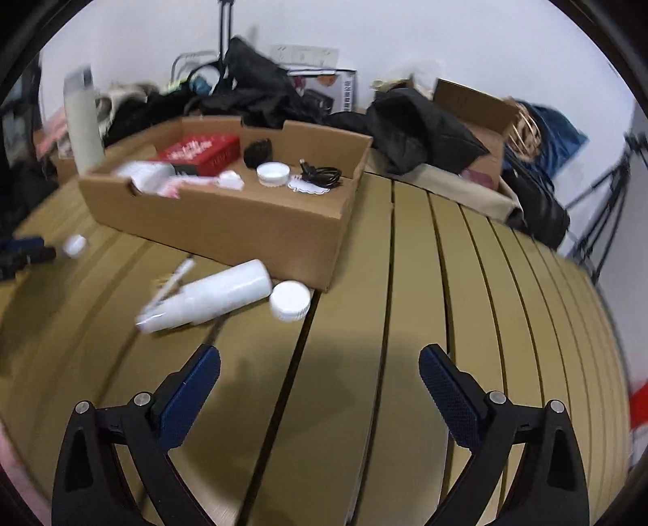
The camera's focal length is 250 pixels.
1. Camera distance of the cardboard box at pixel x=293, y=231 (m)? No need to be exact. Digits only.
0.16
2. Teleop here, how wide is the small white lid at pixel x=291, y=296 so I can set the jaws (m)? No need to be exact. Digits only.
0.03
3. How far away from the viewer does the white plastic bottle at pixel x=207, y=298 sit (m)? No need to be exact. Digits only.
0.15
